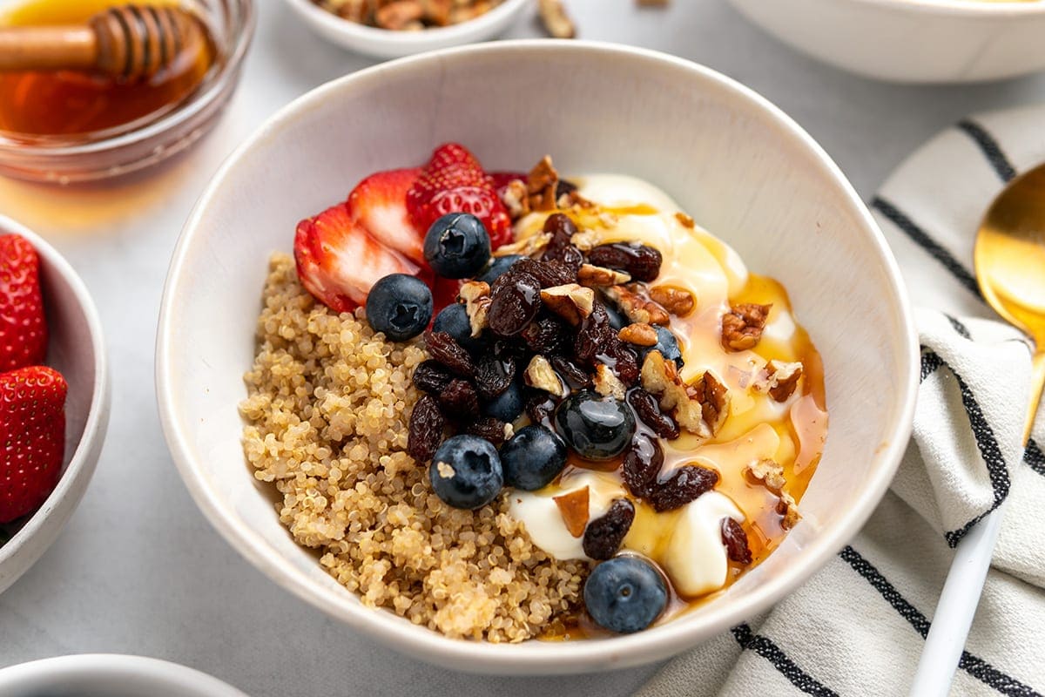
### What's the actual width across the quinoa breakfast bowl located at (x=533, y=355)?
15.2 centimeters

### Not the length, the width: how wide is the blueberry located at (x=625, y=595)?
1.6 centimeters

### Length of the raisin located at (x=424, y=429) (longest side)?
1.3 centimeters

### How far is the raisin located at (x=424, y=429) from me, looking through this camera?
28.5 centimeters

